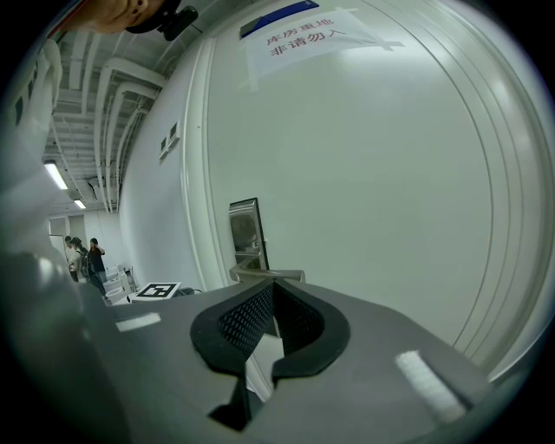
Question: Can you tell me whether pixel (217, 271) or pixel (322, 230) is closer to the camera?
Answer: Pixel (322, 230).

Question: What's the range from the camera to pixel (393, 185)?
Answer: 139 millimeters.

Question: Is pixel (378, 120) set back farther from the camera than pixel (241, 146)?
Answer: No.

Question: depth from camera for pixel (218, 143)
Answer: 263 millimeters.

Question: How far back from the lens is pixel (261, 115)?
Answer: 209 millimeters.

